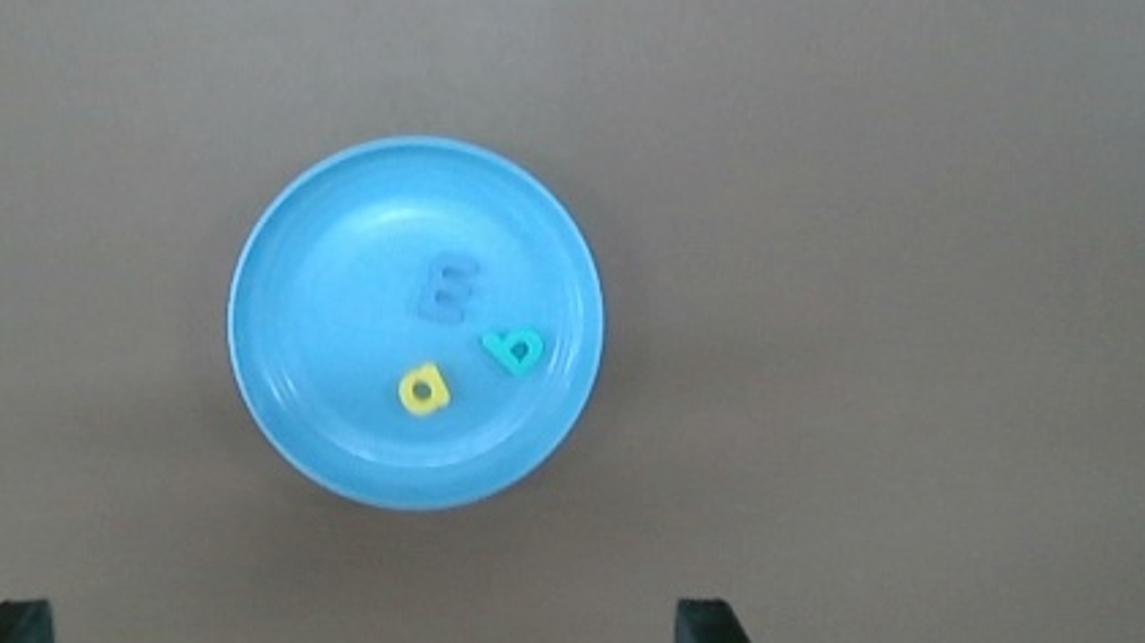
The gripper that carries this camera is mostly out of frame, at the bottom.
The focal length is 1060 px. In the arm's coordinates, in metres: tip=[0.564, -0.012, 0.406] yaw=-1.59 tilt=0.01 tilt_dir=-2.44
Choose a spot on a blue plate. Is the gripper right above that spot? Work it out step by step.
Blue plate: pixel (416, 288)
Going straight down, the gripper lands at: (410, 267)
Offset right in the image ≈ 0.003 m
Offset up in the image ≈ -0.012 m
Image right, in the arm's axes = (cos(yaw), sin(yaw)) = (cos(-1.59), sin(-1.59)) = (-0.019, -1.000)
Image up, in the arm's axes = (-sin(yaw), cos(yaw)) = (1.000, -0.019)
Move = offset right × image right + offset up × image up = 0.003 × (-0.019, -1.000) + (-0.012) × (1.000, -0.019) = (-0.012, -0.003) m
Goal = tip + move = (0.564, -0.012) + (-0.012, -0.003) = (0.552, -0.015) m
Distance to move = √((-0.012)² + (-0.003)²) = 0.012 m
Lined up (within 0.02 m)? 0.012 < 0.02, so yes
